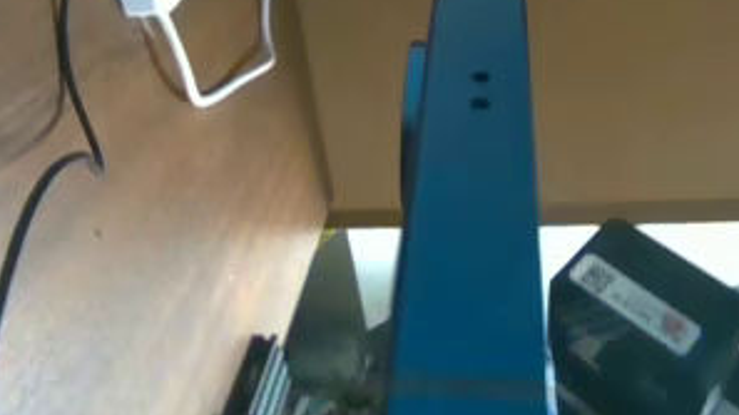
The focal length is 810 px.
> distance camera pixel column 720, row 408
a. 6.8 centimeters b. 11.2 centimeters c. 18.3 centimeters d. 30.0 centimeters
c
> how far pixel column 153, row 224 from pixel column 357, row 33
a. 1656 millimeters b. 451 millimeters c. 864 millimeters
b
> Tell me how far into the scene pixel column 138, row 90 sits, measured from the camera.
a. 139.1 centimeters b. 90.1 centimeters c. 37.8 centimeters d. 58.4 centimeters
d
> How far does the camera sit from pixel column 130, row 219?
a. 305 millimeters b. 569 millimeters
b
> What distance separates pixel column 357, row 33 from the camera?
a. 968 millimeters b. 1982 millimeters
a
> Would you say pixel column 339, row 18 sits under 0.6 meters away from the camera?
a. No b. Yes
a
